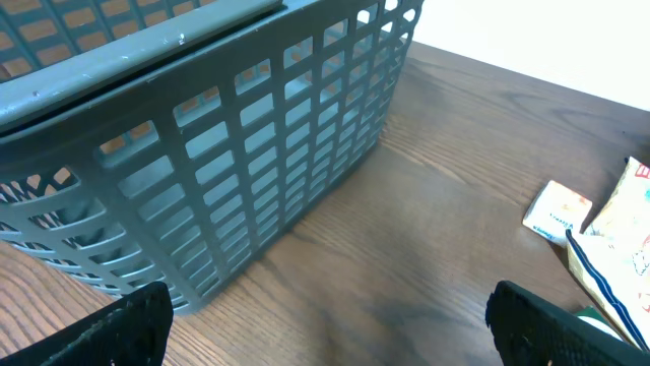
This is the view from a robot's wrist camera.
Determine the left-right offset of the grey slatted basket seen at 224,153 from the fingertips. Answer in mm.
64 mm to the left
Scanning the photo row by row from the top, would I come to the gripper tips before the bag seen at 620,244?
No
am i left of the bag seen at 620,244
Yes
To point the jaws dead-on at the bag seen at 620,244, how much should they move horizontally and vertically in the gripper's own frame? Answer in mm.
330 mm to the right and 152 mm down
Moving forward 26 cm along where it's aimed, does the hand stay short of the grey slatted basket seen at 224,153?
No
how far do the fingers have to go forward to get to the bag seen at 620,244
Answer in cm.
Roughly 23.0 cm
